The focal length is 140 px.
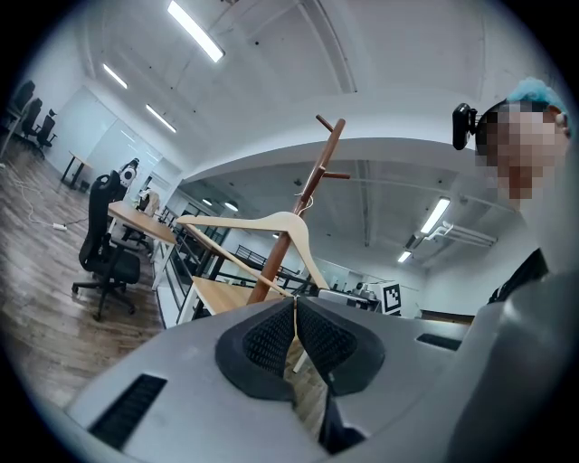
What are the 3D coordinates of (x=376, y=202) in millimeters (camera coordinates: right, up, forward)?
(2090, 698, 2972)

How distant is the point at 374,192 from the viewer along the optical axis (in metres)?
2.742

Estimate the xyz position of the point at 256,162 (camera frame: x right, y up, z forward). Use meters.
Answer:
(-0.458, 0.913, 1.679)

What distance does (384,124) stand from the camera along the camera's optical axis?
78.3 centimetres

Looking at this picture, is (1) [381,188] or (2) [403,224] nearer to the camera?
(1) [381,188]

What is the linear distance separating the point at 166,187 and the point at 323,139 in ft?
18.190

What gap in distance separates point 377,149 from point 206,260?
67.10 inches

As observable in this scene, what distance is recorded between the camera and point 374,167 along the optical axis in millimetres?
2239

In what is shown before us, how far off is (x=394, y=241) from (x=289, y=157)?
4724 mm

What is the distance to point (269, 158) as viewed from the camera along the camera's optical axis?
1.500 meters

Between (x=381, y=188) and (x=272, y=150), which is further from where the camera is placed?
(x=381, y=188)

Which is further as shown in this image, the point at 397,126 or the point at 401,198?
the point at 401,198

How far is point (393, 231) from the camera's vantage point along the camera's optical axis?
367.2 cm

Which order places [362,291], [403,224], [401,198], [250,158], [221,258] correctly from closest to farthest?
1. [362,291]
2. [221,258]
3. [250,158]
4. [401,198]
5. [403,224]

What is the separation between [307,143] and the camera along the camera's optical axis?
3.569ft

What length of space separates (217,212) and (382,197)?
680.9 centimetres

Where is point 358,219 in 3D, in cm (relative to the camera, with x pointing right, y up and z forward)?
(211.4, 35.7, 399.5)

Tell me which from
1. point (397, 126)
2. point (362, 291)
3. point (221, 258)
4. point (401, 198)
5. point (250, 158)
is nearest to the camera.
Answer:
point (362, 291)

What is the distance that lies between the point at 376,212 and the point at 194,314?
13.620 ft

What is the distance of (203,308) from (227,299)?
1.804 feet

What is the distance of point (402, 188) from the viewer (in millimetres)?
2251

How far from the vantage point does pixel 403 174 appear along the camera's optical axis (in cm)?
200.6

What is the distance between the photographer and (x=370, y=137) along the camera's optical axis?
773 millimetres
